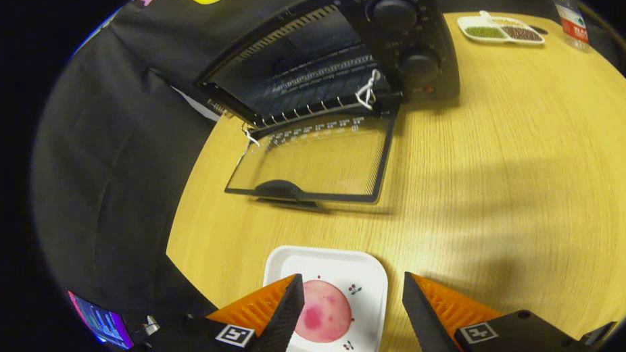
round light-wood table visible? Reply YES or NO.
Answer:
YES.
What's the additional depth of the spot at pixel (230, 288) compared with the spot at pixel (389, 57), in inches?
Answer:
6.4
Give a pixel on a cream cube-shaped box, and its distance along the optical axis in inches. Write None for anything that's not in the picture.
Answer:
None
